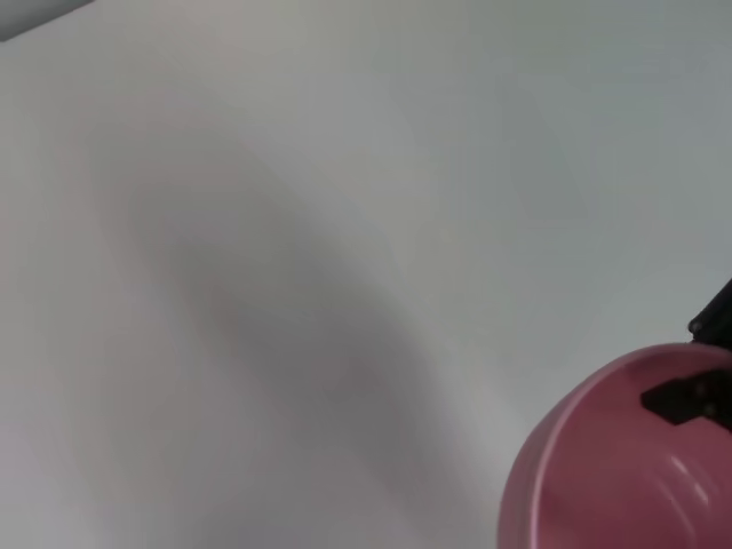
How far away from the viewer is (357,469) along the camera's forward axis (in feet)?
1.21

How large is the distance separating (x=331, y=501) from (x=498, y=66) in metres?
0.30

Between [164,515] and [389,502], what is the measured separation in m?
0.11

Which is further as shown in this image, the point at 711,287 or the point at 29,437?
the point at 711,287

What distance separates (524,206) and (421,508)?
19.8 cm

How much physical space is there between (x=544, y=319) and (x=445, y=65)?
0.589 feet

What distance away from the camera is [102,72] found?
39.5cm

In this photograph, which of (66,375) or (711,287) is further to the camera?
(711,287)

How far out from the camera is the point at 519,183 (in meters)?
0.45

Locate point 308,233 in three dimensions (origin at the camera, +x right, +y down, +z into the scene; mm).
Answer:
(-33, -28, 399)

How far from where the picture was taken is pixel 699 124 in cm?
51.5

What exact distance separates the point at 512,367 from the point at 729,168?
23.9 centimetres

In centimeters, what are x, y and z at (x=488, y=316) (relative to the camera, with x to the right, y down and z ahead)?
(7.3, 2.0, 41.4)

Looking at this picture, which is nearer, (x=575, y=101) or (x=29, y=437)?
(x=29, y=437)

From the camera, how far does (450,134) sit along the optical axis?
0.45 m

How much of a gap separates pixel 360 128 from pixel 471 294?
12.2 cm

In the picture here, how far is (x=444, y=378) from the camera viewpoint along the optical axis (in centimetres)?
39.7

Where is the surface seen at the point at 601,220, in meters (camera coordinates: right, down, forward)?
(0.154, -0.041, 0.459)

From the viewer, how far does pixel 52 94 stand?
1.252 feet

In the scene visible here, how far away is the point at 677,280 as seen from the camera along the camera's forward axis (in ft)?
1.51

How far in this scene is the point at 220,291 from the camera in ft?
1.23
